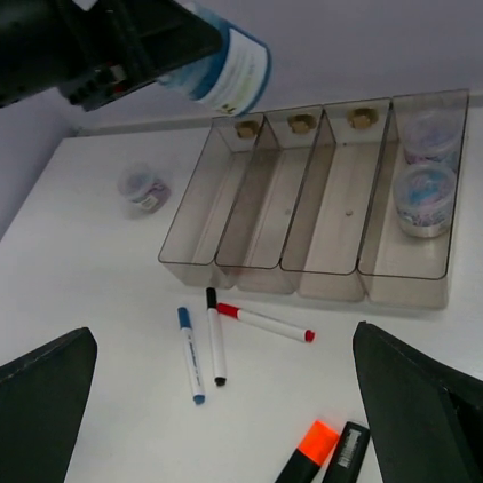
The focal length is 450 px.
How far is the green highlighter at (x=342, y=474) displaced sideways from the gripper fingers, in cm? That's 9.3 cm right.
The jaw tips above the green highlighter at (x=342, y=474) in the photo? Yes.
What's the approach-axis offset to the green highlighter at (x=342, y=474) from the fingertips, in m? Looks like 0.036 m.
